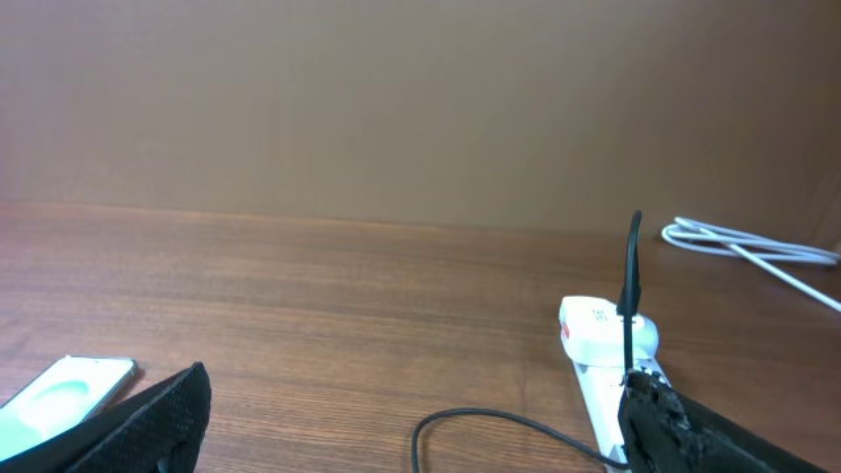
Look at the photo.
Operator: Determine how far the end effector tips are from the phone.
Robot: About 35.7 cm.
